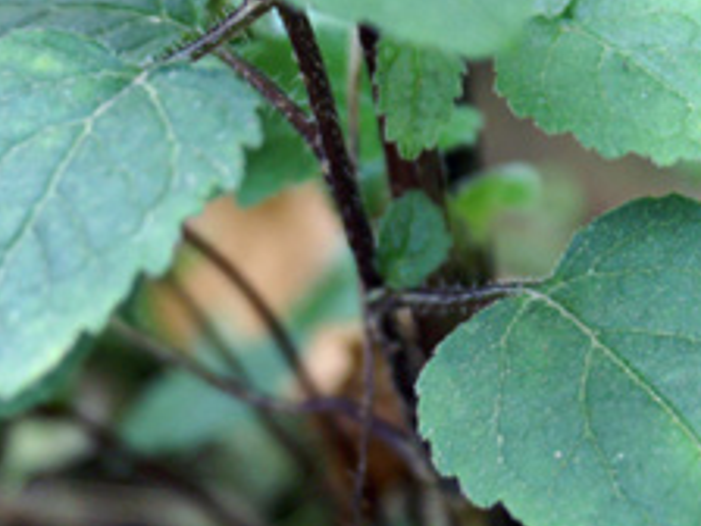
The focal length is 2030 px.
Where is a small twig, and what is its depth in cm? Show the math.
Location: (273, 402)
Opposite edges: (111, 327), (427, 458)
Apparent size = √((427 − 111)² + (458 − 327)²) = 342 px
Actual size ≈ 5.2 cm
Distance = focal length × actual size / apparent size = 2030 × 5.2 / 342 = 30.9 cm
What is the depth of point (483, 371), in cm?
26.9
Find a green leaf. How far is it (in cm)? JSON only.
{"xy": [671, 417], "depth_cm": 26.3}
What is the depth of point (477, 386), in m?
0.267
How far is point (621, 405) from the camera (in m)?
0.264
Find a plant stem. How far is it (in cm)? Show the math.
Location: (348, 195)
Opposite edges: (292, 7), (414, 427)
Apparent size = √((414 − 292)² + (427 − 7)²) = 437 px
Actual size ≈ 5.8 cm
Distance = focal length × actual size / apparent size = 2030 × 5.8 / 437 = 26.9 cm
